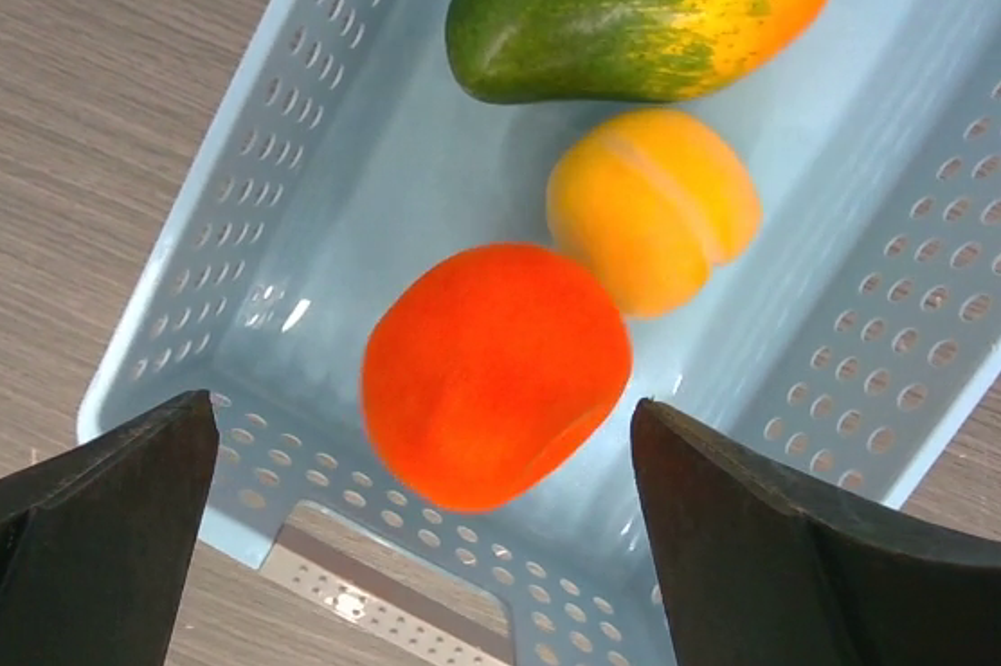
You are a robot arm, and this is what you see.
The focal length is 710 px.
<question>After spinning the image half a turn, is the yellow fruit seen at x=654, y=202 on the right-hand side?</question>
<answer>no</answer>
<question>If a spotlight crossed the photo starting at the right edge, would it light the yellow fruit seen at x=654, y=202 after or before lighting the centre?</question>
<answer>before</answer>
